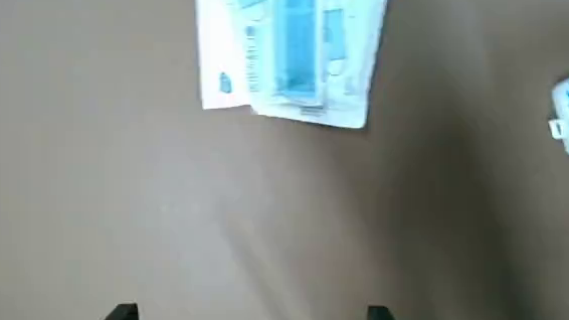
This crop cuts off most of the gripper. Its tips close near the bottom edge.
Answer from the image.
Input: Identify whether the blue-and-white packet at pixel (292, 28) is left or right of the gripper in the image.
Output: right
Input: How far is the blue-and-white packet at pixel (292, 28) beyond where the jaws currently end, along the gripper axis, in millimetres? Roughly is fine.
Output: 327
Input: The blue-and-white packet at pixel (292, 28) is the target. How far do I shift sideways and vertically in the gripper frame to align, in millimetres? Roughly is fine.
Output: 21 right, 193 up
